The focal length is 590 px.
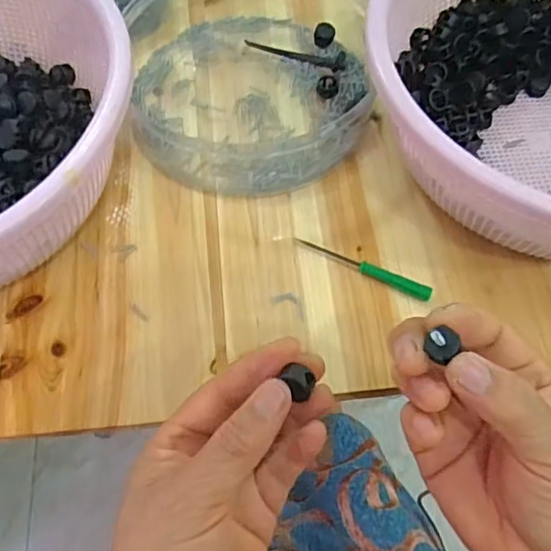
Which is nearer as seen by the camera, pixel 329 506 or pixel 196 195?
pixel 196 195

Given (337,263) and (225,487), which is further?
(337,263)

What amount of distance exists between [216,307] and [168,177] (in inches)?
4.45

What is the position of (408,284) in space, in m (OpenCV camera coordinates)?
(0.087, 0.006, 0.384)

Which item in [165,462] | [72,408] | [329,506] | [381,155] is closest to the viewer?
[165,462]

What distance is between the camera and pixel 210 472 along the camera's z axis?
9.33 inches

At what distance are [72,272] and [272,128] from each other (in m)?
0.184

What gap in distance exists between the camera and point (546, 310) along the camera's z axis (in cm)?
38.6

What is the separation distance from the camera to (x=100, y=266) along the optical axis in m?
0.404

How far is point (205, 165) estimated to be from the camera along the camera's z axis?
1.443 ft

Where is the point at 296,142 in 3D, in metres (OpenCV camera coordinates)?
(0.016, -0.100, 0.447)

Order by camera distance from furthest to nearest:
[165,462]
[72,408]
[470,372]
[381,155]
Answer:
1. [381,155]
2. [72,408]
3. [165,462]
4. [470,372]

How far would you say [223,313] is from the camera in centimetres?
38.7

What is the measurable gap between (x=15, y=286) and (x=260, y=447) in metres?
0.237

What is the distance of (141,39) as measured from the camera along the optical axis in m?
0.507

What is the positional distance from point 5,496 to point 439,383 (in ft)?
3.503

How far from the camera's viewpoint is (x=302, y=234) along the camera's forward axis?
0.415m

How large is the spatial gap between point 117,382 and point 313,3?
374 millimetres

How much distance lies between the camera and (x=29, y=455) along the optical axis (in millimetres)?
1100

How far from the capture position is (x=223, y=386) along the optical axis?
10.66 inches

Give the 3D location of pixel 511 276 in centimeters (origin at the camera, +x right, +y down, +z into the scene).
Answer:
(15.9, 0.1, 39.8)

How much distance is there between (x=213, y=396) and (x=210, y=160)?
0.223m

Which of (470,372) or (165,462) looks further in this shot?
(165,462)
